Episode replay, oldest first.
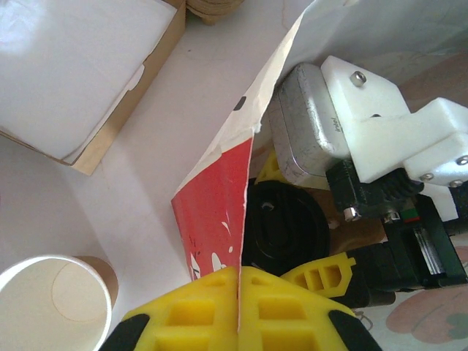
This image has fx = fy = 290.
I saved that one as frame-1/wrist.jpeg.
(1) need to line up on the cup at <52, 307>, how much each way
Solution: left: 17.9 cm, then down: 16.3 cm
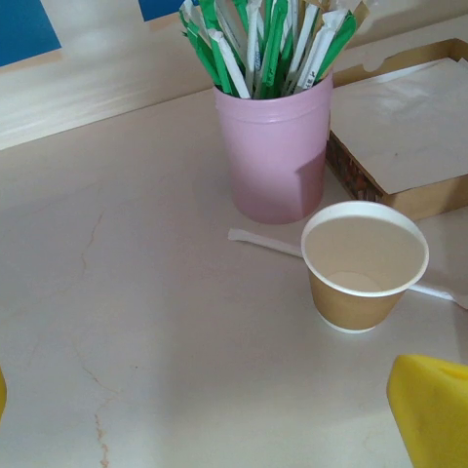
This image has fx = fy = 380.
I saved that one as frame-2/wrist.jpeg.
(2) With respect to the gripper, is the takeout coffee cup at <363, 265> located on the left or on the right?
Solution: right
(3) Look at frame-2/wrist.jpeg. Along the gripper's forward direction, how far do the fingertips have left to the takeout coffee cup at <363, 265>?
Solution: 23.9 cm
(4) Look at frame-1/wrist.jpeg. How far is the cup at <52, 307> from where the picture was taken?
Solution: 27.6 cm
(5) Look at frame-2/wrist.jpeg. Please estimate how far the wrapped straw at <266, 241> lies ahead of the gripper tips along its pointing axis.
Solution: 29.8 cm
